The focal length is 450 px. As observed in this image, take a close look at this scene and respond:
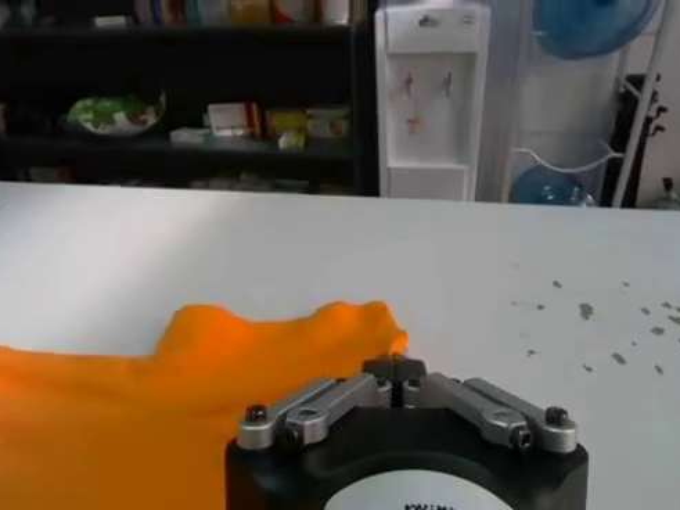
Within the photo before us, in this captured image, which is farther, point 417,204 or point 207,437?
point 417,204

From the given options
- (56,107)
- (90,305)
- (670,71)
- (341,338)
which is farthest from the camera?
(56,107)

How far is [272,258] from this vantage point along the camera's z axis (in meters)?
0.373

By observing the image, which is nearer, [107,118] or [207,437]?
[207,437]

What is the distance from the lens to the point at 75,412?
0.832ft

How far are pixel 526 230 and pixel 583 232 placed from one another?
1.82 inches

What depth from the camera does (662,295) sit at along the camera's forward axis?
29.3 cm

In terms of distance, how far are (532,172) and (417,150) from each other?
0.382m

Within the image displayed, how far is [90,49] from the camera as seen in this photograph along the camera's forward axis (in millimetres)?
1804

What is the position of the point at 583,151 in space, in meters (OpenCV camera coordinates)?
(0.882, -0.373, 1.579)

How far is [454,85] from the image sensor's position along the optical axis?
4.080 feet

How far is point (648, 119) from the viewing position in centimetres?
138.5

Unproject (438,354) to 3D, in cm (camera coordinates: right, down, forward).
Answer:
(5.9, 5.9, 26.9)

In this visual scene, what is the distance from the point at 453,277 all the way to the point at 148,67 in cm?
182.7

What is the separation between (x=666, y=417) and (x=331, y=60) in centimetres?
159.6

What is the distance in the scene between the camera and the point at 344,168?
172.5cm

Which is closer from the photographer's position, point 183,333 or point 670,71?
point 183,333

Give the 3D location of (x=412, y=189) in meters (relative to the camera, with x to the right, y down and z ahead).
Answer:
(0.229, -0.207, 1.423)

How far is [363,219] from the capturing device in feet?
1.359

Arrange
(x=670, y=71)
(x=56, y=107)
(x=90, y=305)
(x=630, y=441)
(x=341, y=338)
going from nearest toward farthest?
(x=630, y=441), (x=341, y=338), (x=90, y=305), (x=670, y=71), (x=56, y=107)

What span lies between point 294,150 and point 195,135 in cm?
40.3

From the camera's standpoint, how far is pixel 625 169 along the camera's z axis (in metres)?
1.292

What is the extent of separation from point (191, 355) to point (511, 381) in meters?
0.187
